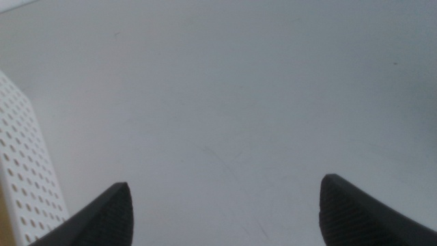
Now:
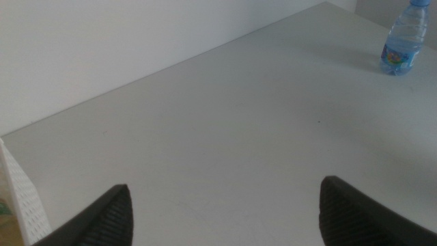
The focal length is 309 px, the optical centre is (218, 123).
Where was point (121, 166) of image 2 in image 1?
[140, 88]
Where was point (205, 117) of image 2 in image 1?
[250, 35]
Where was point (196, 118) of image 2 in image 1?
[238, 34]
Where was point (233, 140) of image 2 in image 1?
[285, 74]
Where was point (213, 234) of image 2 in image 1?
[249, 196]
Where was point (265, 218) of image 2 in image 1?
[314, 186]
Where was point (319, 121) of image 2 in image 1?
[400, 64]
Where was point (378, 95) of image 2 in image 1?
out of view
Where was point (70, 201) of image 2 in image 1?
[77, 125]
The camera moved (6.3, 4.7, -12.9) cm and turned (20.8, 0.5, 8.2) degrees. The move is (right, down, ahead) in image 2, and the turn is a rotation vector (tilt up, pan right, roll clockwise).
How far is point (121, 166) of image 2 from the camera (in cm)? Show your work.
Same point in image 1: (140, 88)
Lens distortion: small
With the camera's turn undone = (140, 88) rotated by (-20.8, -0.5, -8.2) degrees = (138, 214)
Shift in y = 214 - 166 = 48 px
Pixels from centre = 214 - 123 = 91 px
Depth = (focal length · move down - pixels from centre · move ahead) / shift = (309 · 4.7 - 91 · (-12.9)) / 48 = (1452.3 - (-1173.9)) / 48 = 2626.2 / 48 = 54.7 cm
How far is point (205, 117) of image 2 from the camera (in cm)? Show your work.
Same point in image 1: (250, 35)
Lens distortion: small
With the camera's turn undone = (250, 35) rotated by (-20.8, -0.5, -8.2) degrees = (242, 146)
Shift in x = 242 - 205 = 37 px
Pixels from centre = 242 - 218 = 24 px
Depth = (focal length · move right - pixels from centre · move ahead) / shift = (309 · 6.3 - 24 · (-12.9)) / 37 = (1946.7 - (-309.6)) / 37 = 2256.3 / 37 = 61.0 cm
